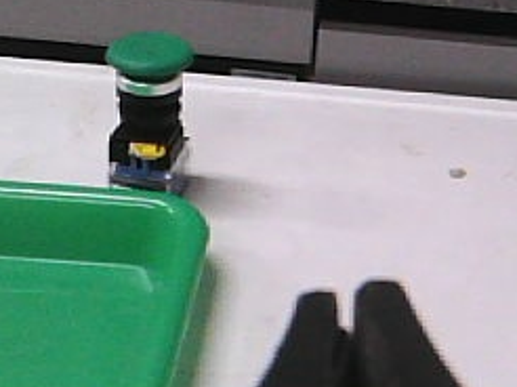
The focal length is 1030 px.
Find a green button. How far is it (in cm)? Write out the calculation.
Location: (154, 55)
Opposite edges: (108, 55), (192, 55)
Span in pixels = 192 − 108 = 84 px
True span ≈ 3.7 cm
Distance = focal length × true span / span in pixels = 1030 × 3.7 / 84 = 45.4 cm
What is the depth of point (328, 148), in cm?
55.6
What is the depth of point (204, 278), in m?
0.444
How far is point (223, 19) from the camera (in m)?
0.614
